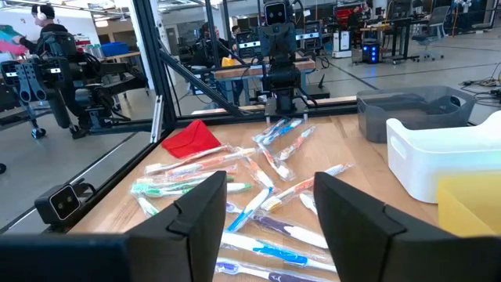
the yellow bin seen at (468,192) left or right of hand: Right.
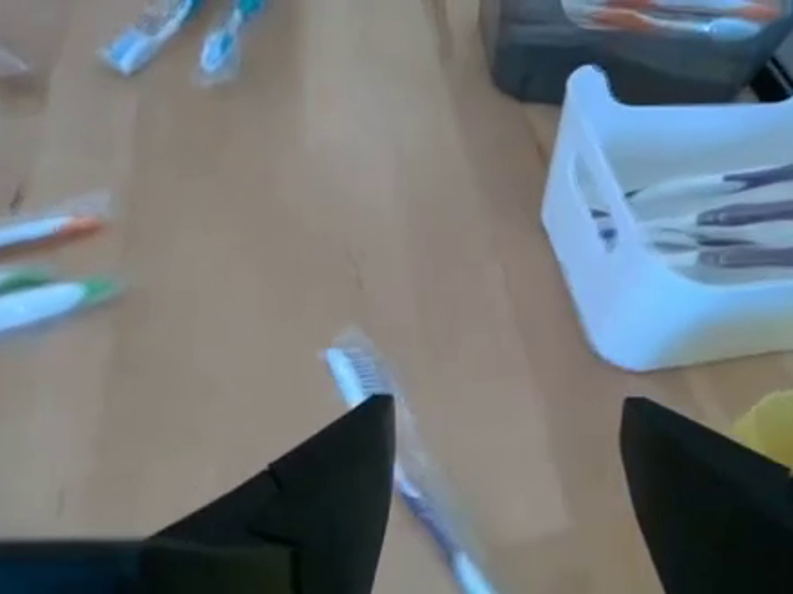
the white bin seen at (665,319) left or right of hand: Right.
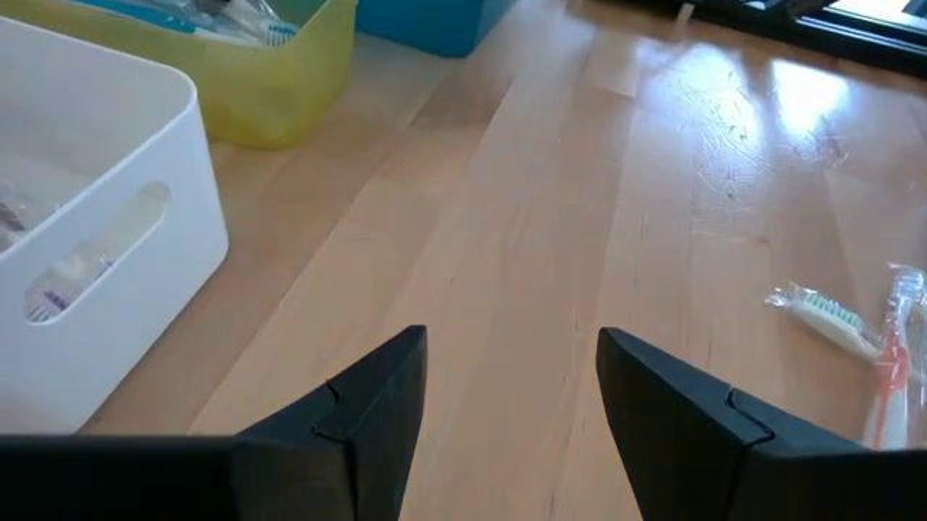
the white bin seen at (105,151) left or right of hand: Left.
